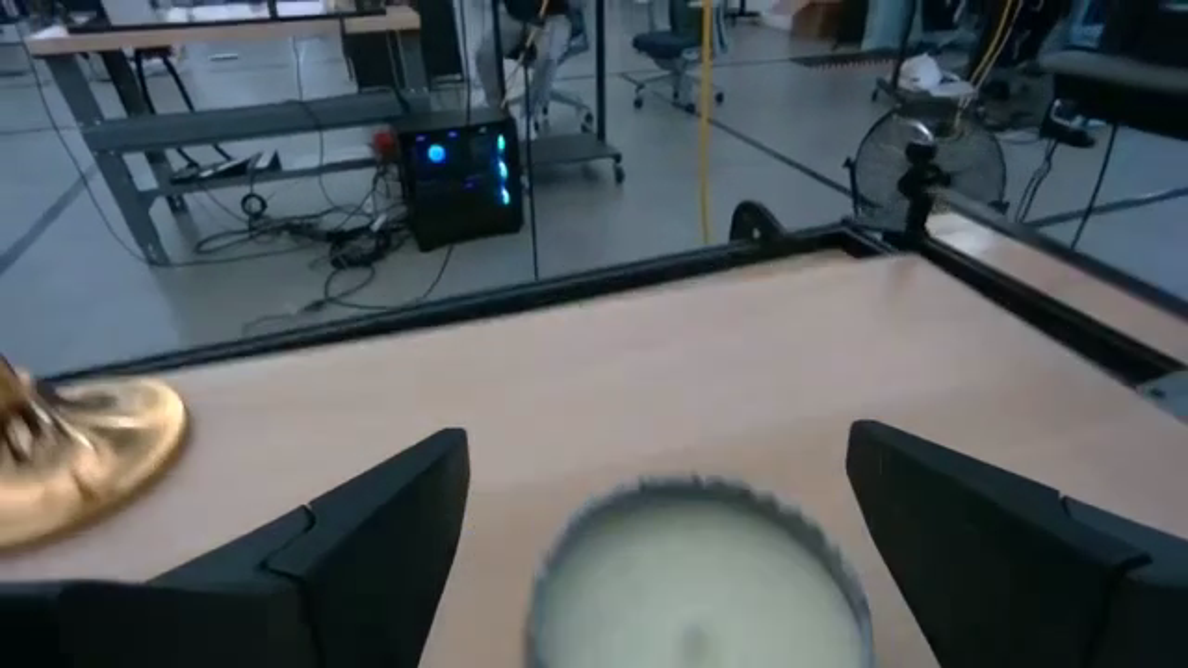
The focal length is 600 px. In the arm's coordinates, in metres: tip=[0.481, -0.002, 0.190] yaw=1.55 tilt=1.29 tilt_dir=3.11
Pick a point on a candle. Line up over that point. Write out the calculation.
Candle: pixel (641, 609)
Spot straight below the gripper: (645, 519)
Gap right in the picture ≈ -0.002 m
Gap up in the picture ≈ -0.018 m
Picture right, in the arm's axes = (cos(yaw), sin(yaw)) = (cos(1.55), sin(1.55)) = (0.021, 1.000)
Picture up, in the arm's axes = (-sin(yaw), cos(yaw)) = (-1.000, 0.021)
Move = gap right × picture right + gap up × picture up = -0.002 × (0.021, 1.000) + (-0.018) × (-1.000, 0.021) = (0.018, -0.002) m
Target = tip + move = (0.481, -0.002) + (0.018, -0.002) = (0.499, -0.004) m
Length of the move = √(0.018² + (-0.002)²) = 0.018 m
Lined up to begin with (within 0.02 m)? 0.018 < 0.02, so yes
